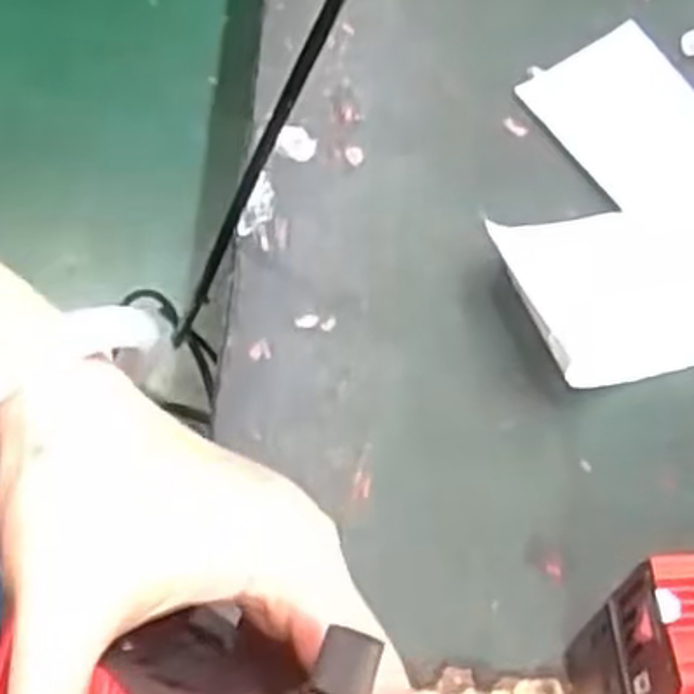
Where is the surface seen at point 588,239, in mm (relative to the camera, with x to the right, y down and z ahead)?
(142, -63, 634)

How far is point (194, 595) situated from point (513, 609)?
12.99 inches

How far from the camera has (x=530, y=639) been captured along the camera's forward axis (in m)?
0.569

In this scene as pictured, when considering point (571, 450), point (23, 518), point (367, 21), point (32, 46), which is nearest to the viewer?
point (23, 518)

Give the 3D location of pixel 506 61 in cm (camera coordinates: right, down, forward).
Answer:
(10.0, -17.9, 66.9)

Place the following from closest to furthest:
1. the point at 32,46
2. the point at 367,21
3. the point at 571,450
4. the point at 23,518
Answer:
the point at 23,518 < the point at 571,450 < the point at 367,21 < the point at 32,46

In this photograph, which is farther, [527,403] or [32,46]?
[32,46]

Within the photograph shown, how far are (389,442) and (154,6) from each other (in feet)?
3.428

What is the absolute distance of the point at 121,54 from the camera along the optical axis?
148.1cm

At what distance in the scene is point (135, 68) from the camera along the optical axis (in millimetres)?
1476

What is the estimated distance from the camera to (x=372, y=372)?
0.613 m

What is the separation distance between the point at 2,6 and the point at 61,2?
0.262 ft

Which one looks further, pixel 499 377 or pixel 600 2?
pixel 600 2

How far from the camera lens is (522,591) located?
0.576m

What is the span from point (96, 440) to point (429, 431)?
0.337 m

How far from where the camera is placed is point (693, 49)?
675mm

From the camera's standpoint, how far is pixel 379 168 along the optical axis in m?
0.650

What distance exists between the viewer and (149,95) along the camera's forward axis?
4.838 feet

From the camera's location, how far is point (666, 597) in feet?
1.452

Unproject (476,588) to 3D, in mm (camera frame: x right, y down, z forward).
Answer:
(68, 125, 575)

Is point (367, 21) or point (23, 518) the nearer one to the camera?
point (23, 518)

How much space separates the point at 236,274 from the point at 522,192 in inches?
6.94

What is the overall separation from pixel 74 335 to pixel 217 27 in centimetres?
125.6
